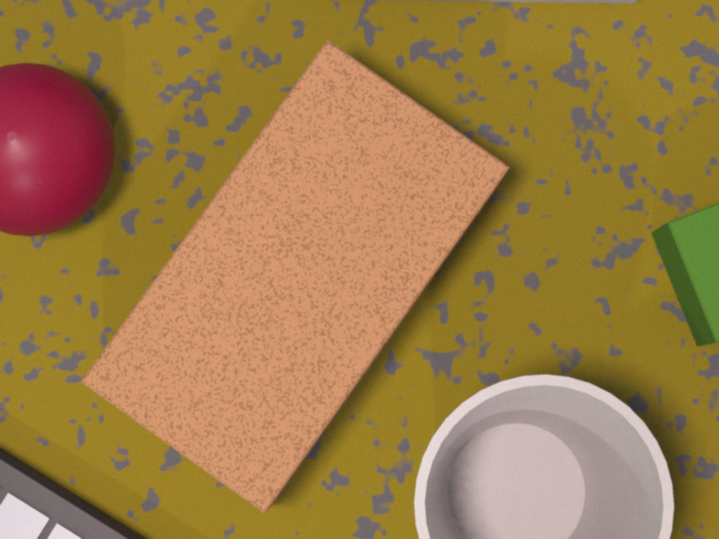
Where along the depth axis is the ball seen at (50, 149), counting from the camera? Answer in cm. Leave out the unit.
=> 57.0
The box seen at (295, 276) is how far from the camera? Answer in cm. Leave out the unit.
=> 56.9
What's the distance to the surface at (64, 535) from the camera position? Answer in cm. Leave out the unit.
=> 59.7
Where along the depth axis is the surface at (113, 168), counting from the camera? Answer in cm. Leave out the unit.
=> 59.9
How much distance lies between the box seen at (295, 276) and the ball seen at (50, 149), point to point? Answer in cm. Leave out the unit.
=> 8.7
